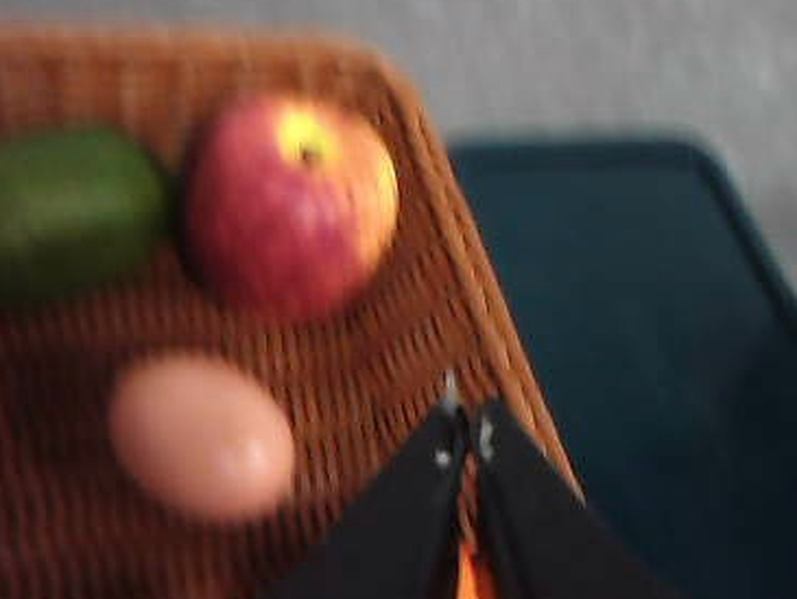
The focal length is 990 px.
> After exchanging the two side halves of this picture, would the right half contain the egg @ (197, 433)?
yes
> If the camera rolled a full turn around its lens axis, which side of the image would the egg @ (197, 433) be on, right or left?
left
